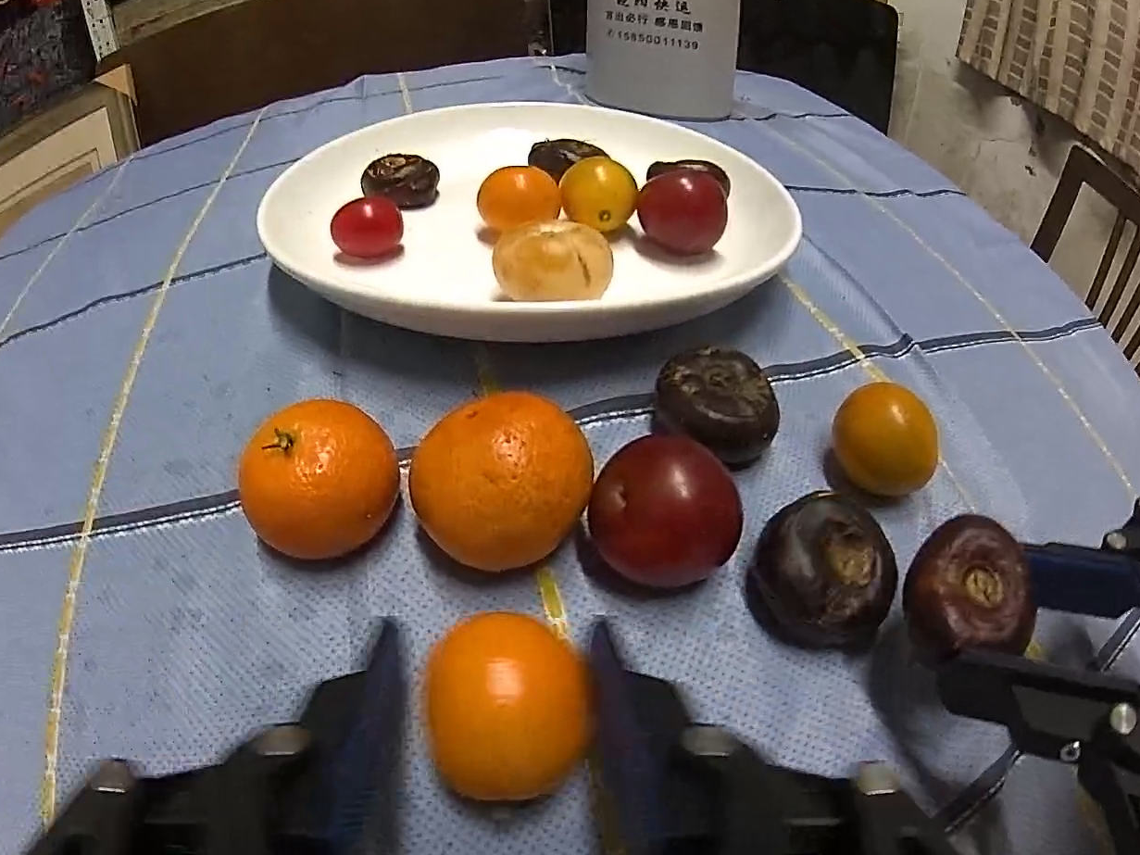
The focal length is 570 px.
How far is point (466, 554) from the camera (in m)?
0.135
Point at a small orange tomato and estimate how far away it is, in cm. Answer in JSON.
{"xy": [518, 195], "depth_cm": 21.8}
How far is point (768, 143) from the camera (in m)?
0.362
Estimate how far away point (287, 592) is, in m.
0.152
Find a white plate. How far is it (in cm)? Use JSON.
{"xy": [445, 267], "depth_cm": 23.2}
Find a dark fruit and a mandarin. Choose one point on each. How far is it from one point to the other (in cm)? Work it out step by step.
Dark fruit: pixel (662, 509), depth ≈ 12.7 cm
Mandarin: pixel (317, 471), depth ≈ 13.6 cm
Offset in the image plane ≈ 8.3 cm
Depth offset = 13.6 − 12.7 = 0.9 cm
Distance = √(offset in the image plane² + depth offset²) = √(8.3² + 0.9²) = 8.3 cm
